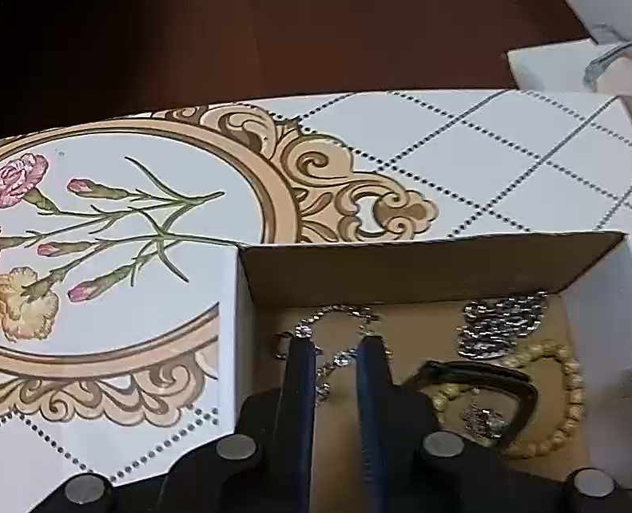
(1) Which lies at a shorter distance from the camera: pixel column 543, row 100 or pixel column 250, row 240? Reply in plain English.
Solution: Closer: pixel column 250, row 240
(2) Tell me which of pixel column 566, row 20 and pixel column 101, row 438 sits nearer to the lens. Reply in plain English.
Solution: Pretty sure it's pixel column 101, row 438.
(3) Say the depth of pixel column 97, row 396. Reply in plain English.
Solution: It's about 8.8in away.
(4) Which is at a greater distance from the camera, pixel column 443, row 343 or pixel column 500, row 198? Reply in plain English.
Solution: That would be pixel column 500, row 198.
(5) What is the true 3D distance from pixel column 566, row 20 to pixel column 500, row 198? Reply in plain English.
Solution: The distance is about 38.5in.
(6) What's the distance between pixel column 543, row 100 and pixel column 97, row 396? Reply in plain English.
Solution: Estimated: 13.4in.
